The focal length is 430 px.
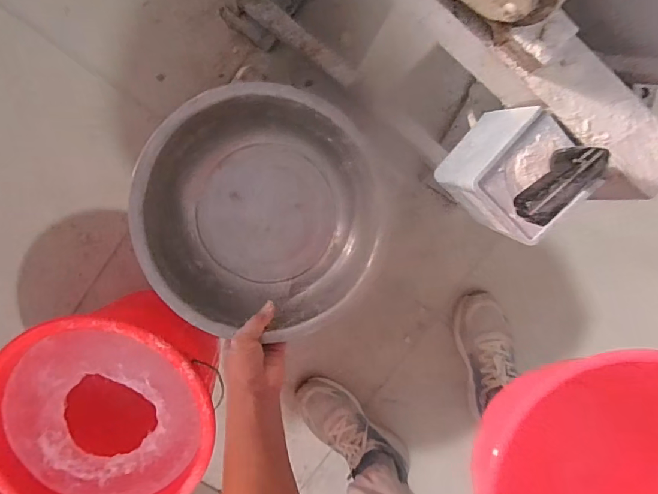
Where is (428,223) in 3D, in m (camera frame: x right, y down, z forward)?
(0.196, -0.047, 0.847)

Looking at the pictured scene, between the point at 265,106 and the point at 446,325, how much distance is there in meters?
0.598

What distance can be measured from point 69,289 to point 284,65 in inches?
23.52

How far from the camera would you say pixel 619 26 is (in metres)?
0.315

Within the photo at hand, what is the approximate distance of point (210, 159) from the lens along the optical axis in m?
0.619

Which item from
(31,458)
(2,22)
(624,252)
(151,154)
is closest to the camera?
(151,154)

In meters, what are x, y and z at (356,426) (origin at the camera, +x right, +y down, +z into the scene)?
(0.054, 0.359, 0.858)

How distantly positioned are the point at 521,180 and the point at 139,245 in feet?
1.554

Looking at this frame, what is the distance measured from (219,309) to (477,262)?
0.527 meters

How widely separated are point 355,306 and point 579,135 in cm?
61.8

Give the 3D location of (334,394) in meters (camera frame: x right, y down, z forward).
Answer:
(0.012, 0.304, 0.888)

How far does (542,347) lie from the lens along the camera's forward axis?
93.5 cm

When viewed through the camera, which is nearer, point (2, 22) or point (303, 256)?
point (303, 256)

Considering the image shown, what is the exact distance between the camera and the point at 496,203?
344 mm

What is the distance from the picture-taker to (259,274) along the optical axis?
2.181ft

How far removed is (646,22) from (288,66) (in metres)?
0.612

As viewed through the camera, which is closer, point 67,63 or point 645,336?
point 67,63

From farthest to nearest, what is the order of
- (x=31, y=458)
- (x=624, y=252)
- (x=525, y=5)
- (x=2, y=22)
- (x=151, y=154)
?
(x=624, y=252)
(x=2, y=22)
(x=31, y=458)
(x=151, y=154)
(x=525, y=5)

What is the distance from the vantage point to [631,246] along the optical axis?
3.336ft

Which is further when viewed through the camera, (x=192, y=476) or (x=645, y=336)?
(x=645, y=336)

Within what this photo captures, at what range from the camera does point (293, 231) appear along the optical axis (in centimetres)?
67.0

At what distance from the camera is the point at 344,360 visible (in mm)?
935

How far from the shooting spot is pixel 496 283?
0.890 meters
